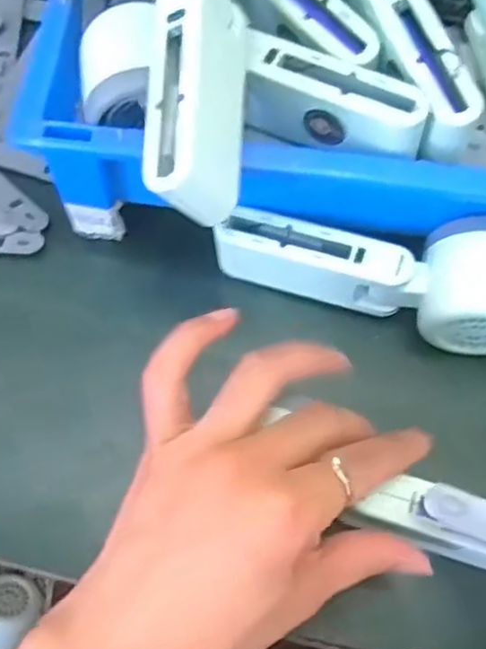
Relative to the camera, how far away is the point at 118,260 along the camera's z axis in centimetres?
40.3

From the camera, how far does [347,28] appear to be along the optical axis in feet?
1.145

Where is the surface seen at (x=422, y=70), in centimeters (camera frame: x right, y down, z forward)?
(8.2, -11.5, 33.0)

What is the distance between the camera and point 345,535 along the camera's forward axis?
0.936ft

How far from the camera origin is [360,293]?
372 mm

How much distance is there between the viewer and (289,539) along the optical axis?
24.0 centimetres

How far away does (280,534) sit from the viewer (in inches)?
9.41

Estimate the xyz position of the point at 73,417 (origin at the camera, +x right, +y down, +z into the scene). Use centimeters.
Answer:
(-9.3, 5.2, 38.2)

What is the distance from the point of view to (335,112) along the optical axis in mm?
330

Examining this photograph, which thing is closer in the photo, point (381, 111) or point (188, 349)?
point (188, 349)

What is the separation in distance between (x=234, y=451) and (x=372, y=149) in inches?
6.51

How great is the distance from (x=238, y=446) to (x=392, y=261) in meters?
0.146

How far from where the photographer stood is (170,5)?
30.3 cm

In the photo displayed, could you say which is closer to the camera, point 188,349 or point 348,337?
point 188,349

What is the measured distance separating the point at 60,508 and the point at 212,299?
0.141m

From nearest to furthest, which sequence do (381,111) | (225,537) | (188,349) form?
(225,537), (188,349), (381,111)

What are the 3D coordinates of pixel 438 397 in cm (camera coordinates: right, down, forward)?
(10.8, 4.0, 37.9)

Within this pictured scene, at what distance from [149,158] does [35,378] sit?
155mm

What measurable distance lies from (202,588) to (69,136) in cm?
21.0

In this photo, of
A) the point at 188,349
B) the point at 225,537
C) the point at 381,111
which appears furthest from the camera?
the point at 381,111

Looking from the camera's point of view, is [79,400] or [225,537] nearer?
[225,537]

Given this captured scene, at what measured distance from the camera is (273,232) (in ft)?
1.208

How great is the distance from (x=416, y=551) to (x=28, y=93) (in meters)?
0.276
